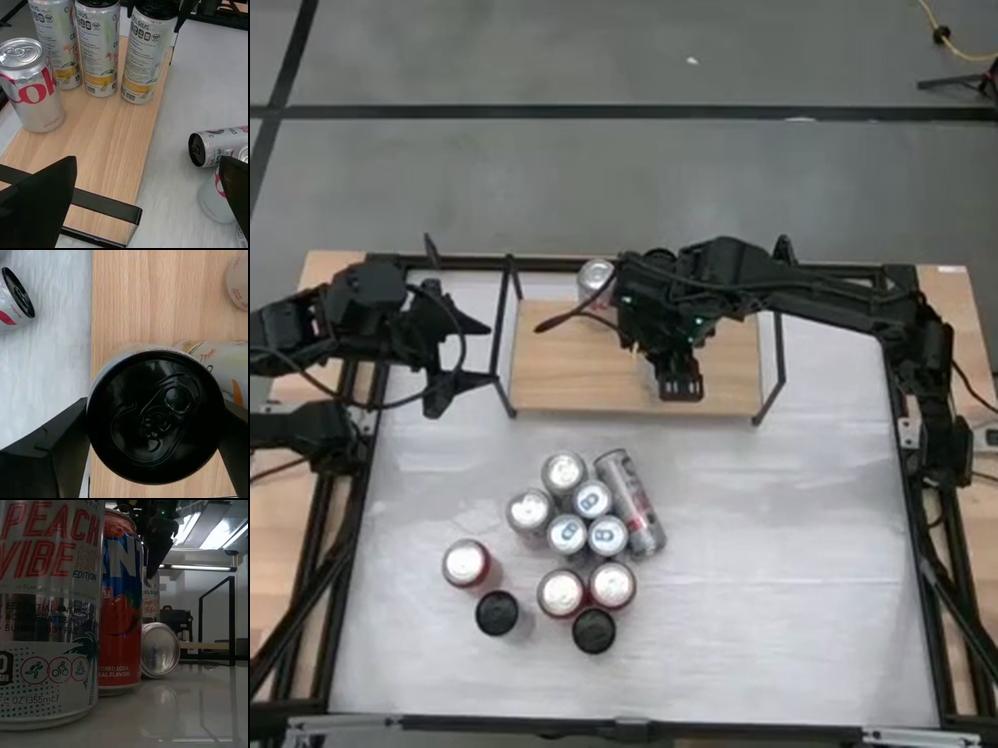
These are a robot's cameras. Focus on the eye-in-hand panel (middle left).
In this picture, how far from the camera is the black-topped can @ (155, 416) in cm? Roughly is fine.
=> 9 centimeters.
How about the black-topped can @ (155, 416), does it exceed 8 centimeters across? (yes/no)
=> No.
